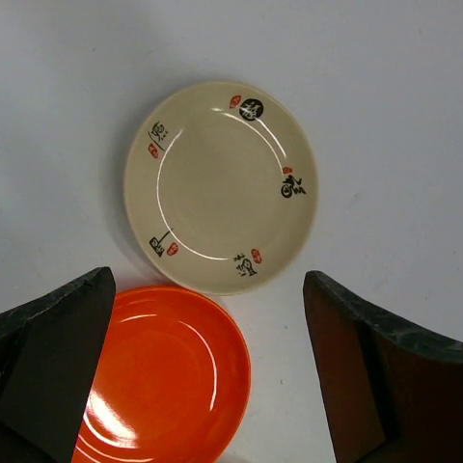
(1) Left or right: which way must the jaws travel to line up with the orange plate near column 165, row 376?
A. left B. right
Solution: A
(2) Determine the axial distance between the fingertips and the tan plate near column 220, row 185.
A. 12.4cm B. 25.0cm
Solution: A
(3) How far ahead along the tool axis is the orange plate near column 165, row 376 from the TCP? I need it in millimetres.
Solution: 11mm.
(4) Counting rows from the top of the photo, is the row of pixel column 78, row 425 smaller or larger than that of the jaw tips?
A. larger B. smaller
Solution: A
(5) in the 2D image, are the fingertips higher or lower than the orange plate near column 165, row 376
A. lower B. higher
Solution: B
